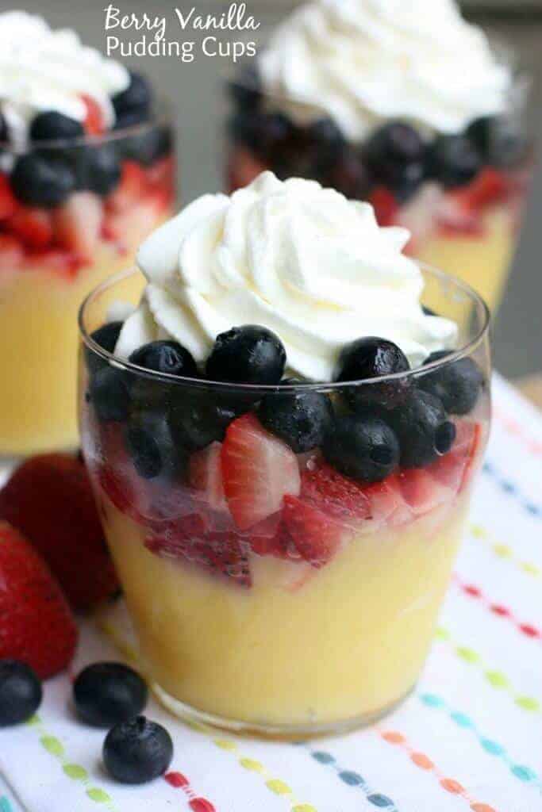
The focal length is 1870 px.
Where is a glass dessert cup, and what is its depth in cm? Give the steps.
Location: (255, 576)
Opposite edges: (79, 384), (424, 656)
Size in the image = √((424 − 79)² + (656 − 384)²) = 439 px
True size ≈ 8.8 cm
Distance from the camera = focal length × true size ÷ size in the image = 1870 × 8.8 ÷ 439 = 37.5 cm
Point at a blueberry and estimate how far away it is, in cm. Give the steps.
Location: (247, 357)
Opposite edges: (207, 359), (285, 353)
Size in the image = √((285 − 207)² + (359 − 353)²) = 78 px
True size ≈ 1.5 cm
Distance from the camera = focal length × true size ÷ size in the image = 1870 × 1.5 ÷ 78 = 36.0 cm
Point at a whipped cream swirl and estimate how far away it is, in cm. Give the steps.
Location: (282, 277)
Opposite edges: (140, 267), (455, 326)
Size in the image = √((455 − 140)² + (326 − 267)²) = 320 px
True size ≈ 6.4 cm
Distance from the camera = focal length × true size ÷ size in the image = 1870 × 6.4 ÷ 320 = 37.4 cm
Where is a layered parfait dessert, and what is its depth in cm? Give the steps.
Location: (282, 457)
Opposite edges: (274, 176), (282, 733)
Size in the image = √((282 − 274)² + (733 − 176)²) = 557 px
True size ≈ 11.0 cm
Distance from the camera = focal length × true size ÷ size in the image = 1870 × 11.0 ÷ 557 = 36.9 cm
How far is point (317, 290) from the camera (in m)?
0.367
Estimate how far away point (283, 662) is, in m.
0.378
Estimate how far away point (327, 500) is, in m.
0.352
